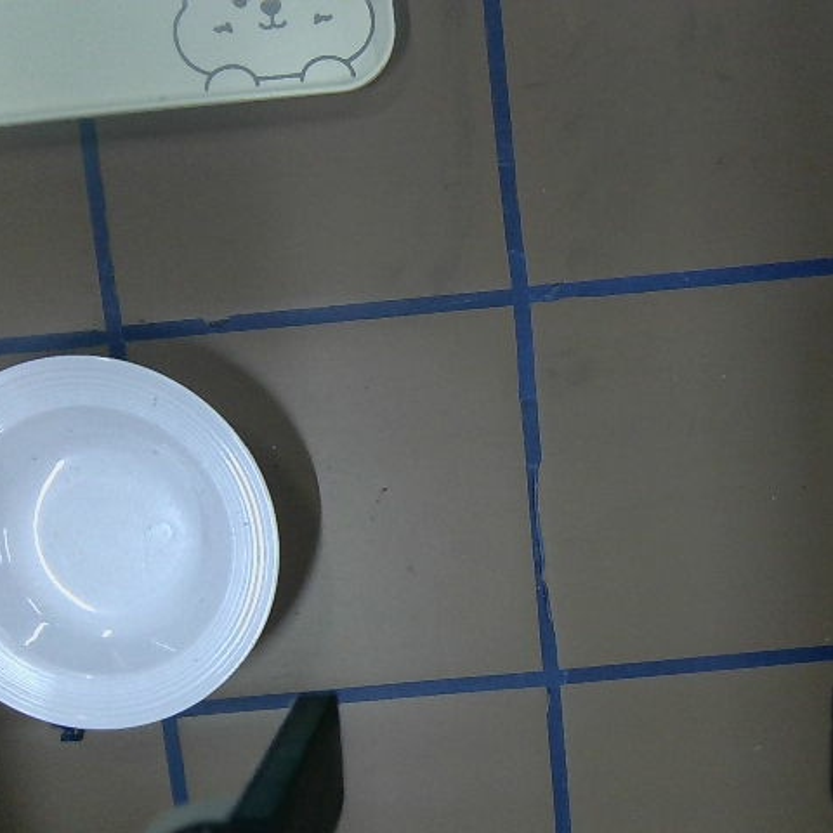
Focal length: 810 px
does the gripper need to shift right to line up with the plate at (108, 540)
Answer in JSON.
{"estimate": false}
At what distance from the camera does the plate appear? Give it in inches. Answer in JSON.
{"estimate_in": 19.4}
